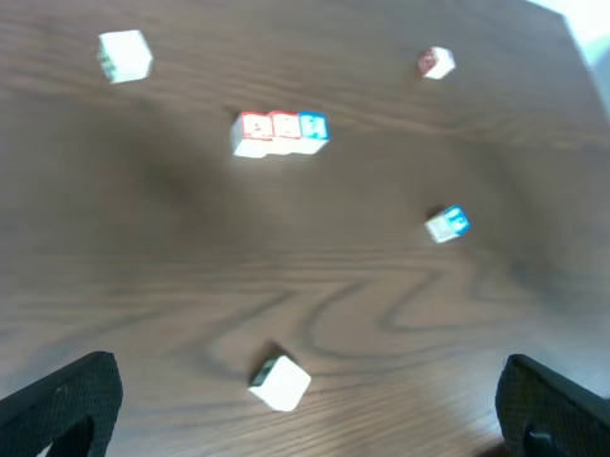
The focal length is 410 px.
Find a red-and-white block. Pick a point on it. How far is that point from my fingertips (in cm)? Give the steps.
Where the fingertips would meet: pixel (301, 375), depth ≈ 9.5 cm
Red-and-white block: pixel (436, 62), depth ≈ 56.3 cm
Ahead = object depth − fingertip depth = 56.3 − 9.5 = 46.8 cm
Right of the fingertips ≈ 18.0 cm
Down from the fingertips ≈ -26.2 cm
Total distance = √(ahead² + right² + down²) = √(46.8² + 18.0² + (-26.2)²) = 56.6 cm
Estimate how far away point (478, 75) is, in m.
0.652
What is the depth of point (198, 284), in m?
0.341
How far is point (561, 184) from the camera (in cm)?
66.6
